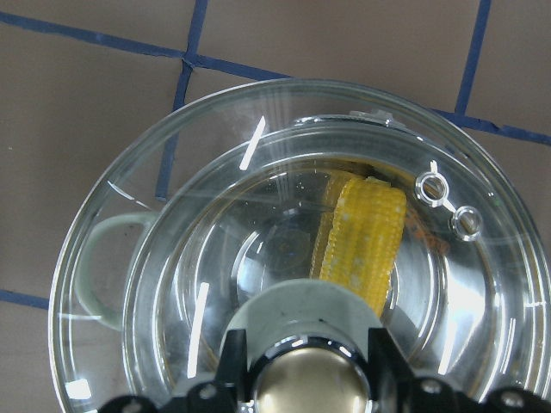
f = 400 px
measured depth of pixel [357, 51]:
345 mm
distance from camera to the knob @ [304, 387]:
129 mm
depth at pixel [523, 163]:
357 mm
